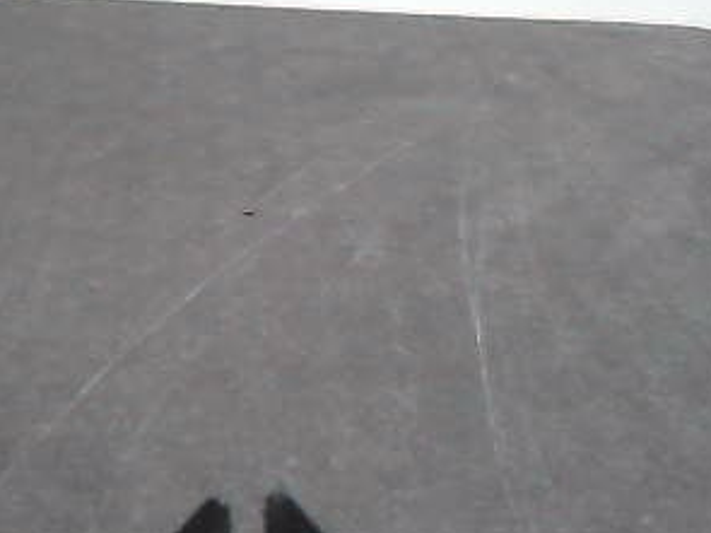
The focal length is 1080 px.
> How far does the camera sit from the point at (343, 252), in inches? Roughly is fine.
Around 17 in.
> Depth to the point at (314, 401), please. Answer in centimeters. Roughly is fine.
35 cm from the camera.
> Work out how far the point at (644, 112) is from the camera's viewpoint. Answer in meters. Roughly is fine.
It's about 0.62 m away.
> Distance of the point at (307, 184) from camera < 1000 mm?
yes
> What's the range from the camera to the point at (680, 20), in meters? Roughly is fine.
The camera is 0.74 m from the point at (680, 20).
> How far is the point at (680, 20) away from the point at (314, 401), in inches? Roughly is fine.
Straight line: 19 in.
